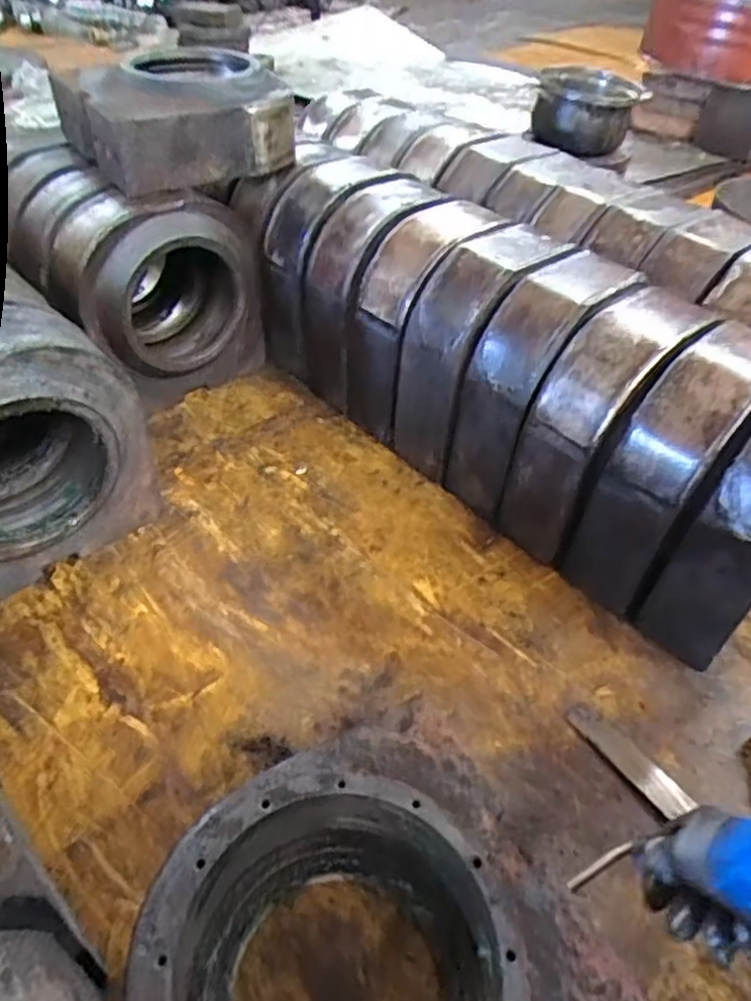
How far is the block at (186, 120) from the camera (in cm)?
98.6
